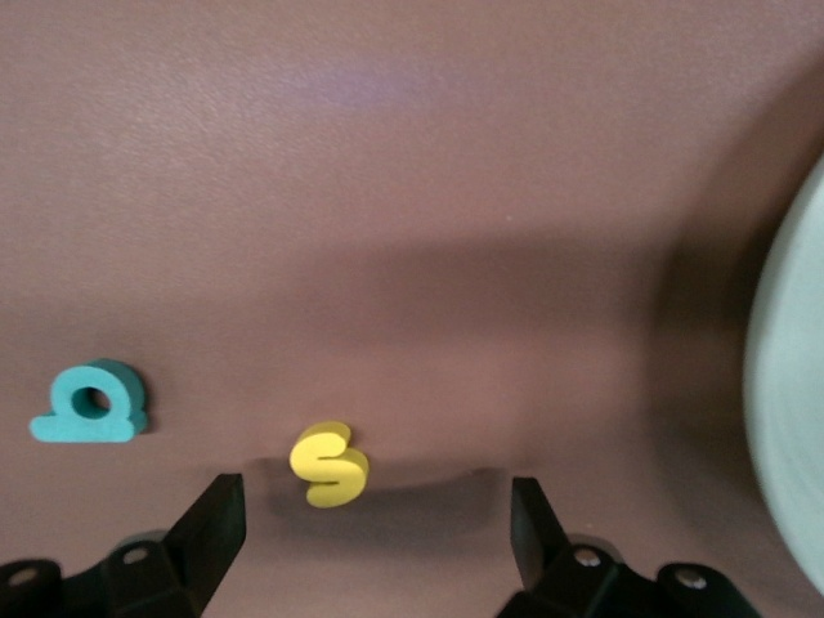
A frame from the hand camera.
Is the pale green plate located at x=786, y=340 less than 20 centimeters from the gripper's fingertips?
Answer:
yep
